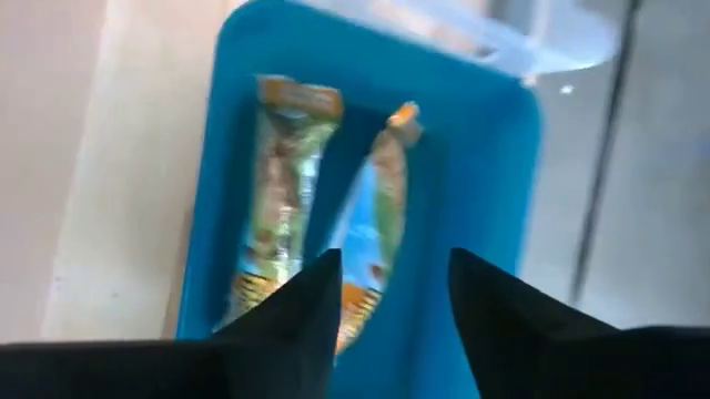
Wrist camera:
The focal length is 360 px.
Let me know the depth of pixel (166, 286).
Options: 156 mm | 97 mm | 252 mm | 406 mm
156 mm
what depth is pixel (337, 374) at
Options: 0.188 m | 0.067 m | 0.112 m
0.188 m
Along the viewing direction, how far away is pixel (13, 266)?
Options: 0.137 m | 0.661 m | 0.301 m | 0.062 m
0.137 m
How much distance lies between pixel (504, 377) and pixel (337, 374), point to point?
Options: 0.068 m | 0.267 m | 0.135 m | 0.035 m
0.135 m
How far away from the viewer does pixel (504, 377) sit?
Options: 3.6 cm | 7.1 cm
7.1 cm
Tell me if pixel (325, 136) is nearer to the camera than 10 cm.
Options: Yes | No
No
